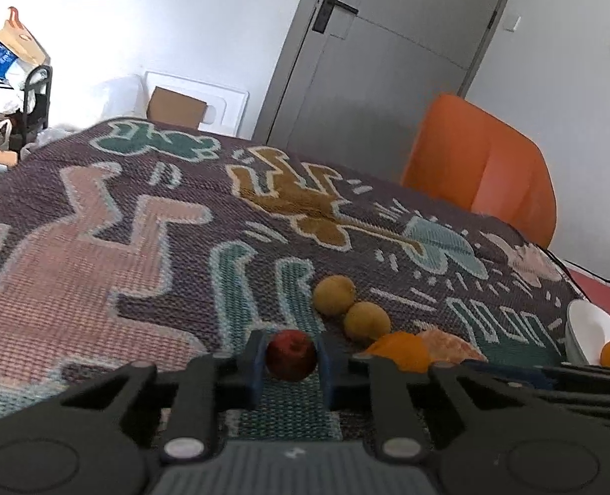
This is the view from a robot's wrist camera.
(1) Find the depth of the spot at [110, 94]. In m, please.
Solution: 1.24
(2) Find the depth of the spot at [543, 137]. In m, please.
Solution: 1.13
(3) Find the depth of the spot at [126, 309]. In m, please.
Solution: 0.18
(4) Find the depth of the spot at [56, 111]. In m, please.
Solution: 1.39
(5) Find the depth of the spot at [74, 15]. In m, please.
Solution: 1.16
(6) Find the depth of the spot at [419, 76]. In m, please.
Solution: 1.56
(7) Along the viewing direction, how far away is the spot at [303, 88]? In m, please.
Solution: 1.54
